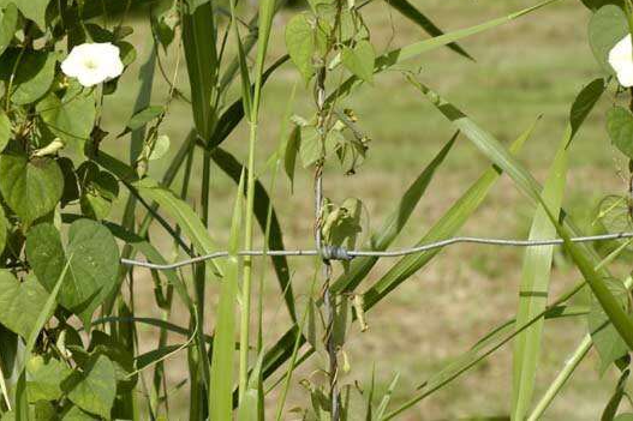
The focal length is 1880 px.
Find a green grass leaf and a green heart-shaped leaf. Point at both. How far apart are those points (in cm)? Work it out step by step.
Green grass leaf: pixel (542, 262), depth ≈ 106.1 cm
Green heart-shaped leaf: pixel (78, 260), depth ≈ 103.2 cm
Difference in the image plane ≈ 26.1 cm
Depth difference = 106.1 - 103.2 = 2.9 cm
Straight-line distance = √(difference in the image plane² + depth difference²) = √(26.1² + 2.9²) = 26.3 cm
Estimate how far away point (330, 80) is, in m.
1.066
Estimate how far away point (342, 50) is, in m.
1.016
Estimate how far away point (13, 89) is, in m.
1.051
